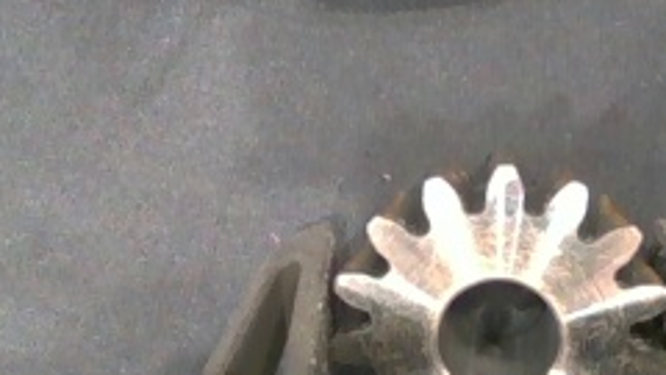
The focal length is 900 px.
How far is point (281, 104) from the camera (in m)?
0.130
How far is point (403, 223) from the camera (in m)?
0.126
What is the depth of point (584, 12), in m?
0.123
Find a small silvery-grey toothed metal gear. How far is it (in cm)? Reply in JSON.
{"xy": [500, 351], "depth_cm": 12.3}
